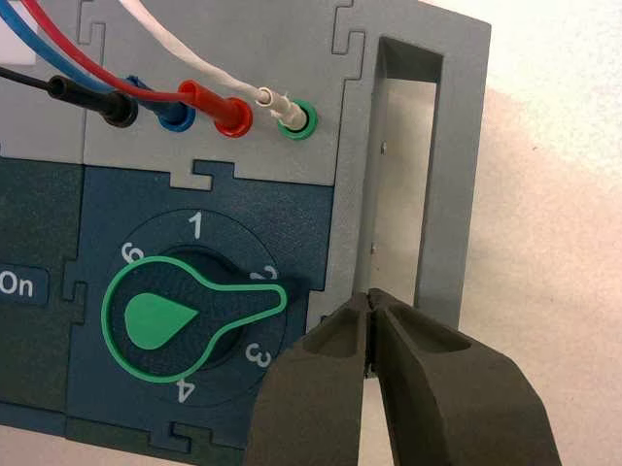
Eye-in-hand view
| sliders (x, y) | Not visible. |
